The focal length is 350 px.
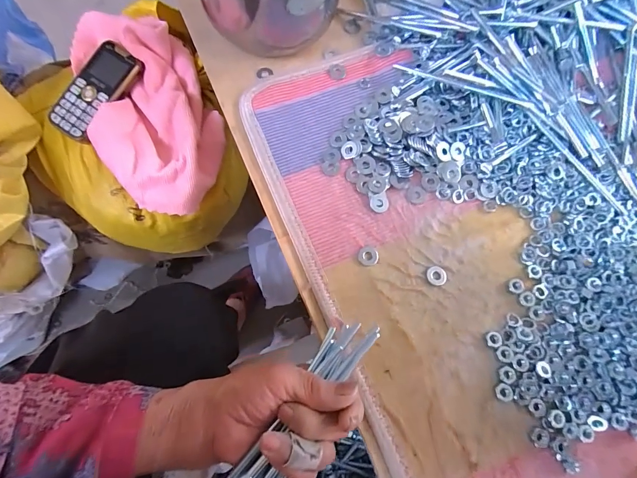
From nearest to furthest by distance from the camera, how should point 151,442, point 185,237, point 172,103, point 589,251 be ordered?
point 151,442 → point 589,251 → point 172,103 → point 185,237

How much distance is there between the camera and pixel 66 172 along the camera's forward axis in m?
0.45

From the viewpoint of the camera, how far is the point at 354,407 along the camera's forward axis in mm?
233

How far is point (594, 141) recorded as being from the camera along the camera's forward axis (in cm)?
35.8

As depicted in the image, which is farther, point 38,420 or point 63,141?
point 63,141

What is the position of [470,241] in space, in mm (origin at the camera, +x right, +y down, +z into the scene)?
(147, 2, 336)

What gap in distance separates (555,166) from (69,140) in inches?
22.11

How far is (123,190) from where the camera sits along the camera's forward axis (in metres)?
0.42

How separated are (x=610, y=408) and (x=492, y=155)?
0.789 feet

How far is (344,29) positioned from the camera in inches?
16.58

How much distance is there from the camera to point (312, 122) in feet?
1.21

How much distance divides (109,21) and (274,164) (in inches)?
10.73

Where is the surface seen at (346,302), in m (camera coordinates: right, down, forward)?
(0.025, 0.057, 0.313)

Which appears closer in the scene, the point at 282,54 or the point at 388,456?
the point at 388,456

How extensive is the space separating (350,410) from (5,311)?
53.6 cm

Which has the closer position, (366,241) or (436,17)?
(366,241)

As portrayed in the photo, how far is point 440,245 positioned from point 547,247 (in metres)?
0.10

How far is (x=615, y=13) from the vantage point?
1.362 ft

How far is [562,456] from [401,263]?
0.637 ft

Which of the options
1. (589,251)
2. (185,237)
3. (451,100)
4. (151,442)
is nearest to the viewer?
(151,442)

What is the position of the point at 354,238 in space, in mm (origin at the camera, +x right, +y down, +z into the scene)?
(34, 0, 330)

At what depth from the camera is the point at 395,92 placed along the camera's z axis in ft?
1.25

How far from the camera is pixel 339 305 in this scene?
31.3cm
